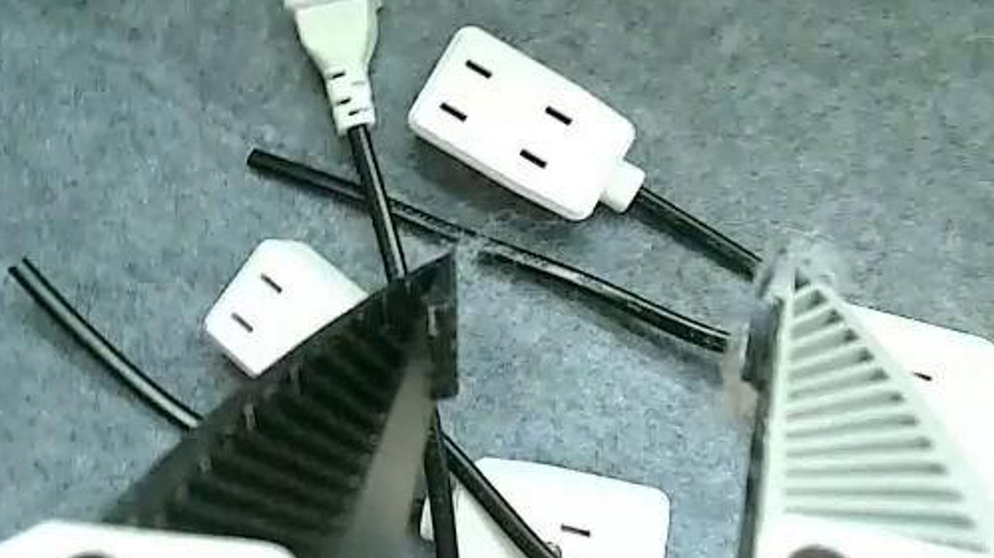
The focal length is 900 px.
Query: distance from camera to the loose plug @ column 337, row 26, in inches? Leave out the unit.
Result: 9.2
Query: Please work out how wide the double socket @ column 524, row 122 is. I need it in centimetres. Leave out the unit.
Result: 3.0
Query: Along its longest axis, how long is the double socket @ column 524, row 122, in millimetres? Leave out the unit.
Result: 53
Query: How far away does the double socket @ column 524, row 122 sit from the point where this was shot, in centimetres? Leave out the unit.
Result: 21.1
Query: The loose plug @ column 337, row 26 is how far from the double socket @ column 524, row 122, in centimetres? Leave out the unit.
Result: 6.0
